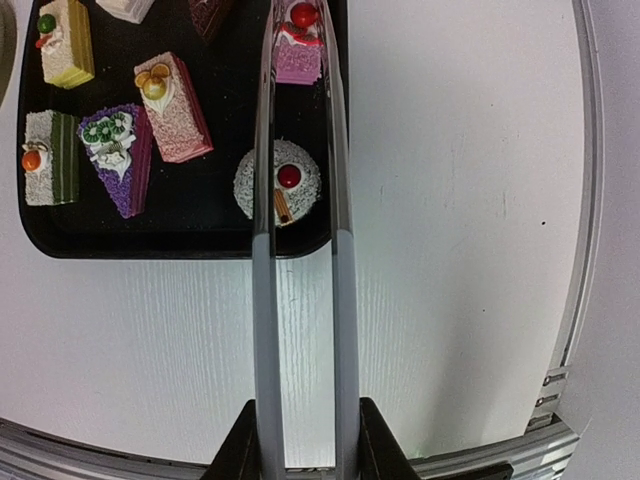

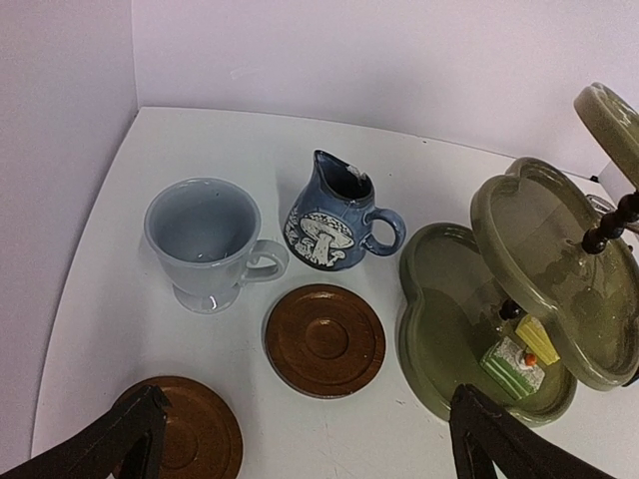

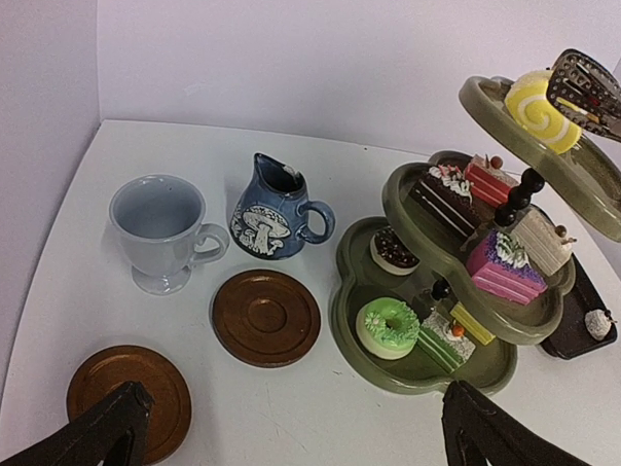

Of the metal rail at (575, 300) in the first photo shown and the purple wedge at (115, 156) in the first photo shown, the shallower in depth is the purple wedge.
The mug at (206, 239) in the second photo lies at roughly 29.6 cm from the camera.
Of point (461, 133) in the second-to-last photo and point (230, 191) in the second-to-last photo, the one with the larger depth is point (461, 133) in the second-to-last photo.
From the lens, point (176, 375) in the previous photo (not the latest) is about 25.3 cm away.
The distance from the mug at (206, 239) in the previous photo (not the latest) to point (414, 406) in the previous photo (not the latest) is 24.3 cm.
